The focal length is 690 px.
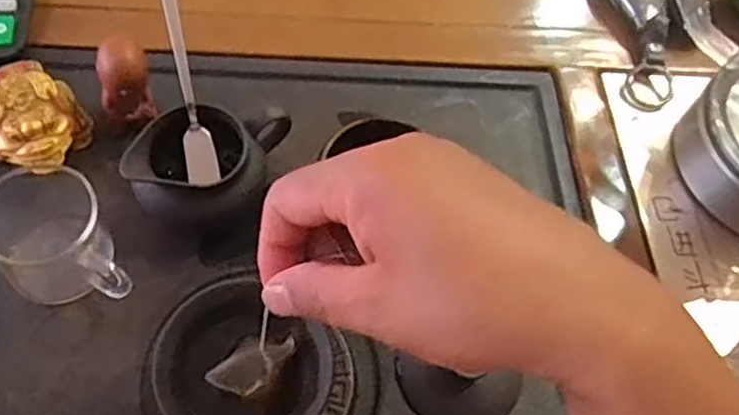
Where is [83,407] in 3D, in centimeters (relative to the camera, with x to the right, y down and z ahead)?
(-15.1, 10.5, 36.0)

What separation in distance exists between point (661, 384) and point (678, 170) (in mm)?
292

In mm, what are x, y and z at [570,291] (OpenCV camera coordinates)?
(61, 25, 217)

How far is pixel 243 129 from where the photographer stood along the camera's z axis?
0.40 metres

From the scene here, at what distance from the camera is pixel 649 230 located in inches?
17.65

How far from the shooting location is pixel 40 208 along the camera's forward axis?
412mm

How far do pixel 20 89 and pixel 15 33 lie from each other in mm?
65

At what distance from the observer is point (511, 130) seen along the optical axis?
1.576 ft

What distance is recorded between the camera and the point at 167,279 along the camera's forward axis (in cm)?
40.3

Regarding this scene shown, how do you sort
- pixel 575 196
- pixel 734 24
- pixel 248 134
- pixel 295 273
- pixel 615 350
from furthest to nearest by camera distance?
pixel 734 24 → pixel 575 196 → pixel 248 134 → pixel 295 273 → pixel 615 350

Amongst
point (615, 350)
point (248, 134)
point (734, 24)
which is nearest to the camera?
point (615, 350)

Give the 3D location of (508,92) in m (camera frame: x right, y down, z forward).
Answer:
(0.097, -0.081, 0.493)

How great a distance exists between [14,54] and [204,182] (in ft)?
0.56

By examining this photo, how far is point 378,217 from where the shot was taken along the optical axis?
0.23m

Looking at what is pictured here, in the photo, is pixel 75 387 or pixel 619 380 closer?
pixel 619 380

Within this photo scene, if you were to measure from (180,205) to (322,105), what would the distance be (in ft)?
0.42

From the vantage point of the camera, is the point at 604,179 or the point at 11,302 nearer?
the point at 11,302

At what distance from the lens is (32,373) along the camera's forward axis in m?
0.36

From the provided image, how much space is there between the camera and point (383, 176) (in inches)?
9.17

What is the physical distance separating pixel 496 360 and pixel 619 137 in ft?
1.04

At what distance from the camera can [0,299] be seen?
0.38 meters

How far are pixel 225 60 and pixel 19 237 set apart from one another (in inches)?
6.98

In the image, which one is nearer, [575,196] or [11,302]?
[11,302]
